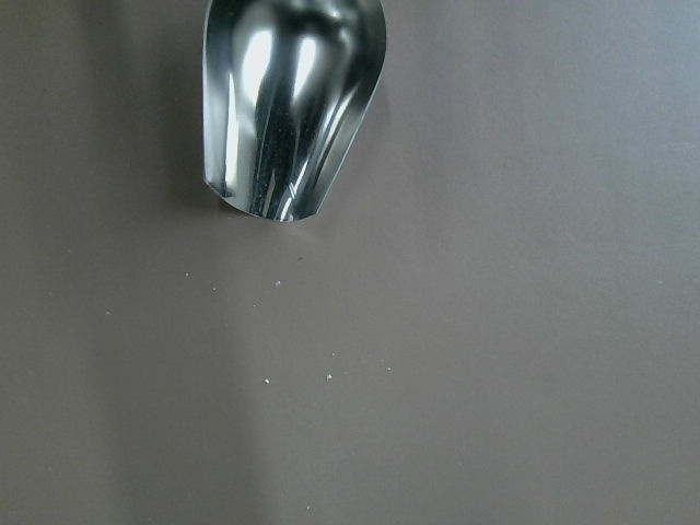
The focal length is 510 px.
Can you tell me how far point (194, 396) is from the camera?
0.317 metres

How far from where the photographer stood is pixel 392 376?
32.2 centimetres

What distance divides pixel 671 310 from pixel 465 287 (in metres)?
0.136

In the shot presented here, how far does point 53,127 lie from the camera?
0.301 metres

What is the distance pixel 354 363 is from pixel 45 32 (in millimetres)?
272

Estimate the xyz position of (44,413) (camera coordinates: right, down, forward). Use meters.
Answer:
(-0.191, 0.095, 0.314)

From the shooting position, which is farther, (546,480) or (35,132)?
(546,480)

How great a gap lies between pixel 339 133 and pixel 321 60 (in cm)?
4.1

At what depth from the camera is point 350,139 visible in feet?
0.943

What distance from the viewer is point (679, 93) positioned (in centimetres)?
31.8

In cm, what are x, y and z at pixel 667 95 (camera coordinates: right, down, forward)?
(19.9, -10.4, 31.7)

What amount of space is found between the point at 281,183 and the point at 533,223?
15.9cm

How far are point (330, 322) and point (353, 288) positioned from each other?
0.085 ft

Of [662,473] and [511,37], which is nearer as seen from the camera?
[511,37]

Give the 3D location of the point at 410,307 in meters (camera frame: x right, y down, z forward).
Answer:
(0.037, 0.030, 0.319)

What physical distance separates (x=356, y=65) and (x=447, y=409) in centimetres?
21.7

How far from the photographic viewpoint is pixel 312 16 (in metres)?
0.277

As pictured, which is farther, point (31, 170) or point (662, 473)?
point (662, 473)

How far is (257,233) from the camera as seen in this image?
12.28 inches

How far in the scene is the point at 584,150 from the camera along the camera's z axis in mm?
317

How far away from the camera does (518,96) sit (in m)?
0.313
